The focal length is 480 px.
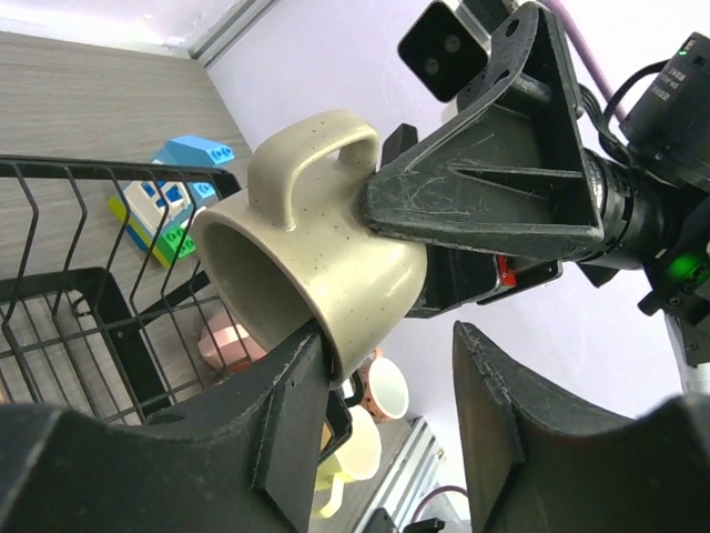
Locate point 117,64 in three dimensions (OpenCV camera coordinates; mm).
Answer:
(-311, -265, 657)

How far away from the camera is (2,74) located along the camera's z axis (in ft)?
1.731

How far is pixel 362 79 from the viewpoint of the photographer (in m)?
0.729

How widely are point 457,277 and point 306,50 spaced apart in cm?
65.4

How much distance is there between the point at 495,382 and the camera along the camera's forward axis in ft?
0.293

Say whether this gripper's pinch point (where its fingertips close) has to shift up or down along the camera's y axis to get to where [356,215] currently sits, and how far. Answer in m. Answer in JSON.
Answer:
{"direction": "up", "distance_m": 0.033}

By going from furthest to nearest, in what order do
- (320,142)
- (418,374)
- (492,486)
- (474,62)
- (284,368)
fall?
1. (418,374)
2. (474,62)
3. (320,142)
4. (284,368)
5. (492,486)

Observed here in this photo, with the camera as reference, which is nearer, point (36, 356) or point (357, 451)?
point (36, 356)

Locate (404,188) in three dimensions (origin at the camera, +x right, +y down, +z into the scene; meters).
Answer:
(0.014, -0.022, 0.136)

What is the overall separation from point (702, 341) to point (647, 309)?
0.036 m

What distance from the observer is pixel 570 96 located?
0.164 metres

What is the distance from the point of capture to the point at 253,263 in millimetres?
161

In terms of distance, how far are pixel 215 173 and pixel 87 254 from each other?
0.251 m

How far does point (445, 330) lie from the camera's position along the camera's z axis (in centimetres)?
77.8

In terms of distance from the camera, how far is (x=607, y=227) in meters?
0.212

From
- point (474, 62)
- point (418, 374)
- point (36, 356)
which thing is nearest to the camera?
point (474, 62)

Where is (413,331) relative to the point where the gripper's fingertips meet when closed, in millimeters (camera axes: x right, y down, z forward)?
(88, 90, 653)

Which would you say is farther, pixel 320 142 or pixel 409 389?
pixel 409 389

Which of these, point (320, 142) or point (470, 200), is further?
point (470, 200)

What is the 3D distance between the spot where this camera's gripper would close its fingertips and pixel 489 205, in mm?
49

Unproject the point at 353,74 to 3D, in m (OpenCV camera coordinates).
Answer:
(-0.001, -0.292, 0.734)

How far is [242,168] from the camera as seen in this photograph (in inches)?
30.48

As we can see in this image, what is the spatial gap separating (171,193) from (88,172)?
9.86 inches

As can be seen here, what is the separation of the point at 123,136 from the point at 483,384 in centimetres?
63.6

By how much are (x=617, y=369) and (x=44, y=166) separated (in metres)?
0.717

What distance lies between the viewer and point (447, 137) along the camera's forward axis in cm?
14.9

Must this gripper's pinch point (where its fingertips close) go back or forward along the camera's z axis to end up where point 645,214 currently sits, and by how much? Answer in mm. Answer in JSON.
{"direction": "forward", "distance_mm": 75}
